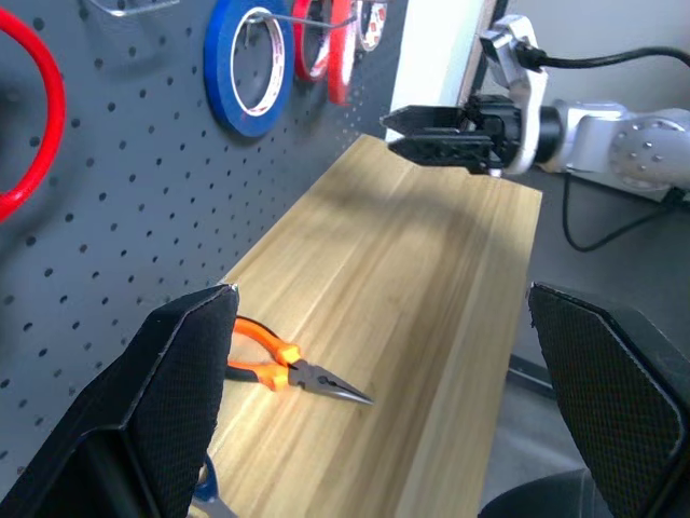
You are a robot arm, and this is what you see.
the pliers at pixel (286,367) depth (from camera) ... 35.6 centimeters.
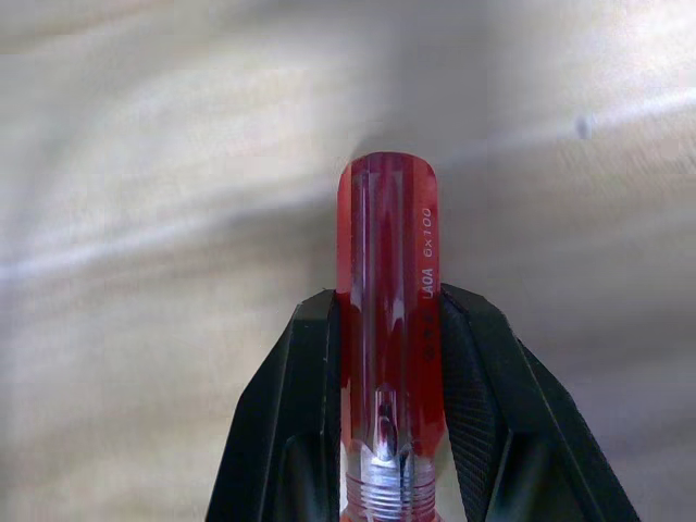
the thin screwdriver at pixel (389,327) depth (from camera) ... 8.8 centimeters.
